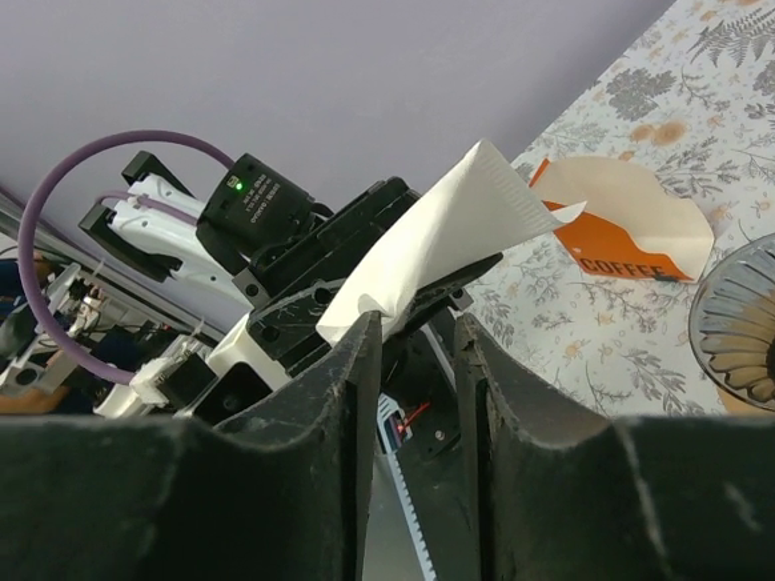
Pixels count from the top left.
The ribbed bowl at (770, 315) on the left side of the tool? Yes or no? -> No.
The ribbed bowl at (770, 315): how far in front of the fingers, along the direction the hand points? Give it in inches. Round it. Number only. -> 3
